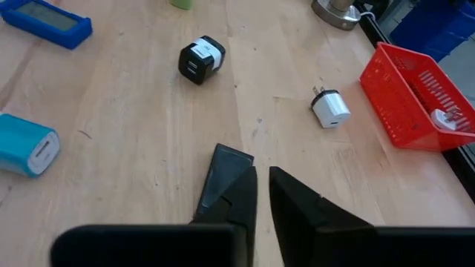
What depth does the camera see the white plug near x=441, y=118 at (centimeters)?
Its depth is about 31.1 centimeters.
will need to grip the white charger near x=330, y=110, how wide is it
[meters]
Looks like 0.033 meters.
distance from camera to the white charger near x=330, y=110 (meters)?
Approximately 0.265 meters.
